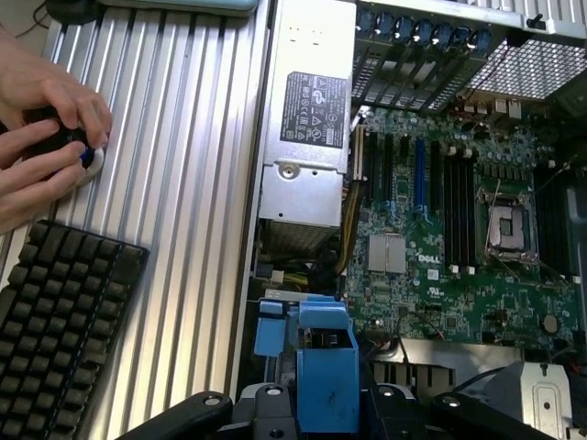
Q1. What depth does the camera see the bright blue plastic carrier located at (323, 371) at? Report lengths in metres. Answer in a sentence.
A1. Along the camera's viewing axis, the bright blue plastic carrier located at (323, 371) is 0.11 m out.

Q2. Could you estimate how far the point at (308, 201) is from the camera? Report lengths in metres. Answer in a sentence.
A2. The point at (308, 201) has a depth from the camera of 0.27 m.

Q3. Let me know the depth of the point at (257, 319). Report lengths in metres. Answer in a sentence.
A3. Looking through the camera, the point at (257, 319) is about 0.26 m away.

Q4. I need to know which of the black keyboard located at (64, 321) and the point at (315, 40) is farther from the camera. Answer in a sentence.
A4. As for the black keyboard located at (64, 321) and the point at (315, 40), the farther away is the black keyboard located at (64, 321).

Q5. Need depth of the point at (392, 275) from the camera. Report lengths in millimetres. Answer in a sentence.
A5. In this image, the depth of the point at (392, 275) is roughly 417 mm.

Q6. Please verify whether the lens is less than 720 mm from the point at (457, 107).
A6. Yes.

